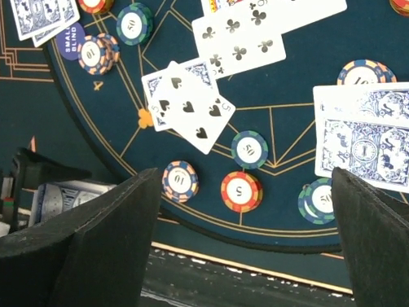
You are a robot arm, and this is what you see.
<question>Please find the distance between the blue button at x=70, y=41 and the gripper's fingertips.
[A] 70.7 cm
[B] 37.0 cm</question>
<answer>[B] 37.0 cm</answer>
